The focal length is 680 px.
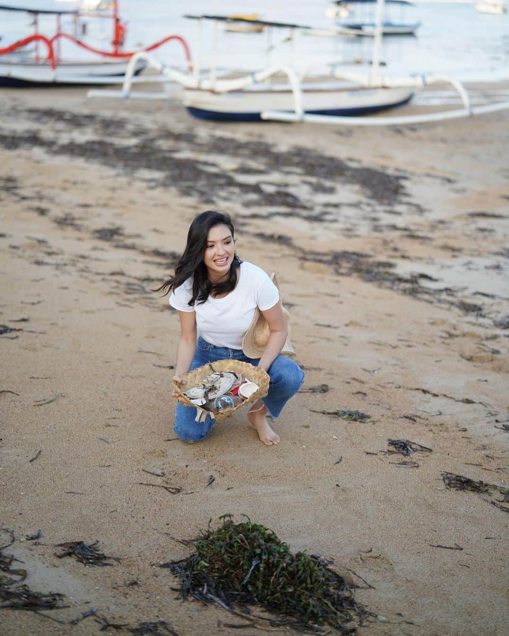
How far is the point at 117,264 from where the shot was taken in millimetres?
5953

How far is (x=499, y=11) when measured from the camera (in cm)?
6022

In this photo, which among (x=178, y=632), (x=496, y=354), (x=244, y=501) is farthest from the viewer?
(x=496, y=354)

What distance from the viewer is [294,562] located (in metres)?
2.39

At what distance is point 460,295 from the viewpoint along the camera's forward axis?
20.0 ft

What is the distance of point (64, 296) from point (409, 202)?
18.7 ft

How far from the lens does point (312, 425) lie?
3.63m

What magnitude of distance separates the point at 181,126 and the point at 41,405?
10215 mm

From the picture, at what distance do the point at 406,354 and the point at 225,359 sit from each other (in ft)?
5.79

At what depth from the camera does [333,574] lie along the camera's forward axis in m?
2.48

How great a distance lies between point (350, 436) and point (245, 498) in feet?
2.65

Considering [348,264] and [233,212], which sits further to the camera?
[233,212]

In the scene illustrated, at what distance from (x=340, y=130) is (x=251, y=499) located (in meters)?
11.6

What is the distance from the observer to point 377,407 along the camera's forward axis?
3.87m

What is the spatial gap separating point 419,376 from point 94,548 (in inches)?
97.9

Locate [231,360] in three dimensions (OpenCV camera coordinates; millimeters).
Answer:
(-113, 207, 3299)

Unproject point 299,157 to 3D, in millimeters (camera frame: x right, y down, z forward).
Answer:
(730, -2639, 11148)

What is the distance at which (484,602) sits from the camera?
2426 millimetres

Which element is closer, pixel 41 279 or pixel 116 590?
pixel 116 590

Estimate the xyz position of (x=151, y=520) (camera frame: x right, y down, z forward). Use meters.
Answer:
(-0.42, 0.82, 2.74)

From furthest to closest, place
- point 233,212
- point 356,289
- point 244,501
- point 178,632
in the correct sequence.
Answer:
1. point 233,212
2. point 356,289
3. point 244,501
4. point 178,632

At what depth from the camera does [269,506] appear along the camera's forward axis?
2889mm

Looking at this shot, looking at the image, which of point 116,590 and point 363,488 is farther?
point 363,488
